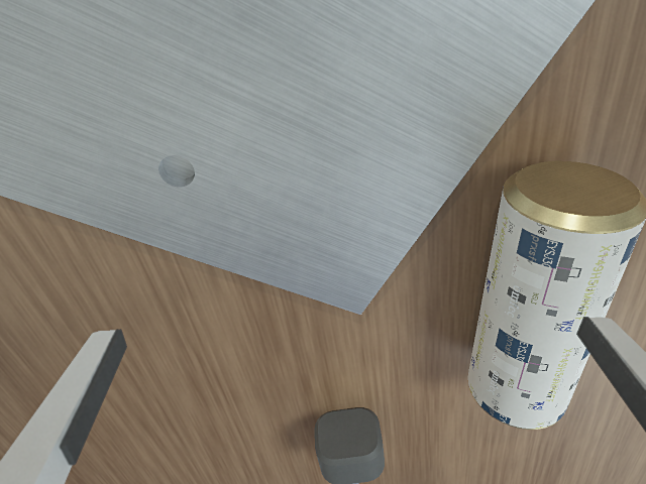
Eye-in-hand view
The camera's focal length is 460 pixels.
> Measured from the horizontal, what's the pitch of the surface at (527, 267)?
53 degrees
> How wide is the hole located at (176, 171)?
14 millimeters
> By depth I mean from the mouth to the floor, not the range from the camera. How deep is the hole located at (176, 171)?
7 millimeters
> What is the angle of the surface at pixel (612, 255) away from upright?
79 degrees
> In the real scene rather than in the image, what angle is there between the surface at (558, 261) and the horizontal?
30 degrees
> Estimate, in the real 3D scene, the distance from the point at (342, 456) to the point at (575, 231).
192 millimeters
